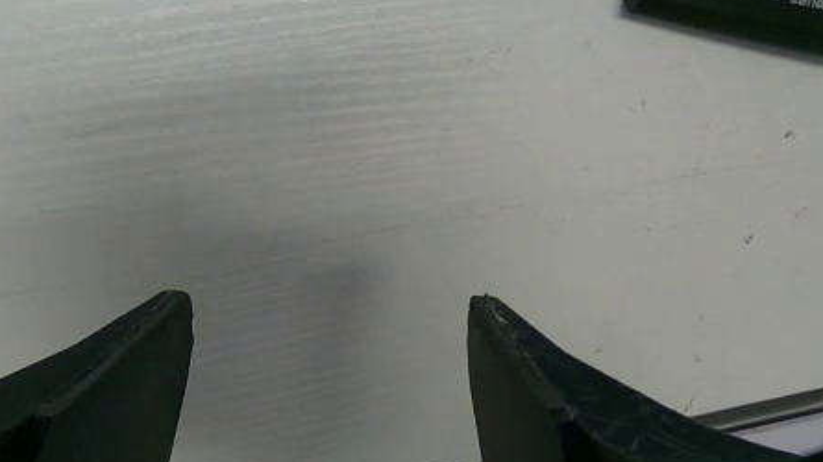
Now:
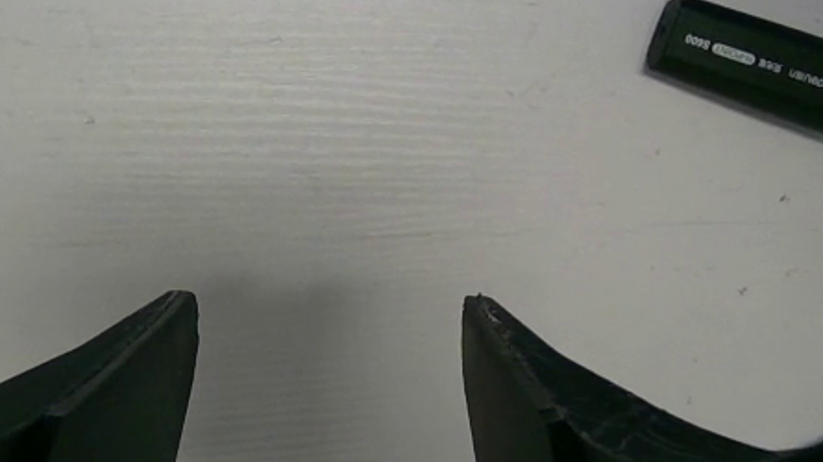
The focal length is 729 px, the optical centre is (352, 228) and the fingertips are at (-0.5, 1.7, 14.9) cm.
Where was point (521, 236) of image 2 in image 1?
[501, 214]
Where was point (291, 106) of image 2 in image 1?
[219, 109]
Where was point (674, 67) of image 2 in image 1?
[656, 7]
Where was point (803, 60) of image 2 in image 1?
out of view
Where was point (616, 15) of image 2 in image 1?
out of view
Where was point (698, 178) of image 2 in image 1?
[691, 126]
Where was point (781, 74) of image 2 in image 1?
[781, 1]
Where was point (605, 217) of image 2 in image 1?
[592, 182]
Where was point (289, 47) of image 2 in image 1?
[205, 42]
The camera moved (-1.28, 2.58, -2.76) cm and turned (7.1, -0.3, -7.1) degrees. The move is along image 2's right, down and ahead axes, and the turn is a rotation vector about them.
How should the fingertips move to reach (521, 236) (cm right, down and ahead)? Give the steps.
Same point in image 1: (501, 214)
Lens distortion: small
With the camera's turn undone = (501, 214) rotated by (-7.1, 0.3, 7.1) degrees = (501, 323)
Disparity in y = 323 - 236 = 87 px
Pixels from centre = 323 - 228 = 95 px
Depth = (focal length * move down - pixels from centre * move ahead) / disparity = (729 * 2.58 - 95 * (-2.76)) / 87 = (1880.82 - (-262.2)) / 87 = 2143.02 / 87 = 24.6 cm
Right of the camera = (x - centre x) * depth / focal length = (521 - 352) * 24.6 / 729 = 5.7 cm
Down from the camera = (y - centre y) * depth / focal length = (236 - 228) * 24.6 / 729 = 0.3 cm
Offset = (right, down, depth) - fingertips = (5.7, 0.3, 24.6) - (-0.5, 1.7, 14.9) = (6.2, -1.4, 9.7) cm
Between the fingers? no
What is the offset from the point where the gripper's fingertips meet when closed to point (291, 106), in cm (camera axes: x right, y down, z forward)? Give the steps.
Same point in image 1: (219, 109)
Lens distortion: small
With the camera's turn undone = (219, 109) rotated by (-7.1, 0.3, 7.1) degrees = (235, 185)
Disparity in y = 185 - 106 = 79 px
Pixels from centre = 185 - 228 = -43 px
Depth = (focal length * move down - pixels from centre * move ahead) / disparity = (729 * 2.58 - (-43) * (-2.76)) / 79 = (1880.82 - 118.68) / 79 = 1762.14 / 79 = 22.3 cm
Right of the camera = (x - centre x) * depth / focal length = (291 - 352) * 22.3 / 729 = -1.9 cm
Down from the camera = (y - centre y) * depth / focal length = (106 - 228) * 22.3 / 729 = -3.7 cm
Offset = (right, down, depth) - fingertips = (-1.9, -3.7, 22.3) - (-0.5, 1.7, 14.9) = (-1.4, -5.4, 7.4) cm
Between the fingers? no
